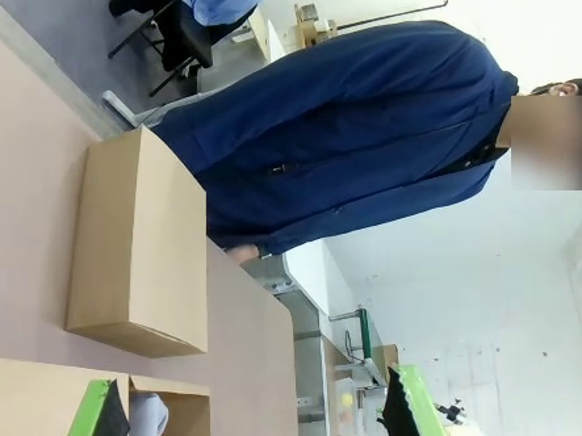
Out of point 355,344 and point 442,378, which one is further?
point 442,378

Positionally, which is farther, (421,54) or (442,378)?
(442,378)

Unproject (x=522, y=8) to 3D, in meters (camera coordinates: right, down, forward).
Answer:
(1.416, -1.280, 2.470)

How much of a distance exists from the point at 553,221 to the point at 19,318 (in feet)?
13.384

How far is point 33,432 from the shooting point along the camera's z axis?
1.019ft

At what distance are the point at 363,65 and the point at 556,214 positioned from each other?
3.529 m

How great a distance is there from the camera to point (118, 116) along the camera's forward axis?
2131mm

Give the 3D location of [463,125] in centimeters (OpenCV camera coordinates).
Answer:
(30.4, -16.5, 79.4)

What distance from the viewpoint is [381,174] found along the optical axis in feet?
2.744

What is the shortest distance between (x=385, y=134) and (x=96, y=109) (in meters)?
1.583

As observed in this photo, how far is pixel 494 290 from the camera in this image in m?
3.864

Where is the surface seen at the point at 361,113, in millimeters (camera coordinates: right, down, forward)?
(121, -177, 789)

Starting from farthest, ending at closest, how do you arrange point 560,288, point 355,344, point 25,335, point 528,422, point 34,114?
point 560,288
point 528,422
point 355,344
point 34,114
point 25,335

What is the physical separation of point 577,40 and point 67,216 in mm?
3181

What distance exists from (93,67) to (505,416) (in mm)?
3574

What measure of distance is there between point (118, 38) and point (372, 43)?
1.931 metres

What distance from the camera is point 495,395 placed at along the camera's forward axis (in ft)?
10.851

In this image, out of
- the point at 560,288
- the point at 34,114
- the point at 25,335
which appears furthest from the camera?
the point at 560,288

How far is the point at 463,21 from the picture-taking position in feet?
8.669

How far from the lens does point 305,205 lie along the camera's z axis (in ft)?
2.870

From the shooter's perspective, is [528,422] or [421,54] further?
[528,422]

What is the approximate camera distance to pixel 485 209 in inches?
141.13

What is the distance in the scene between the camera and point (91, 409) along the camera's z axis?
110mm
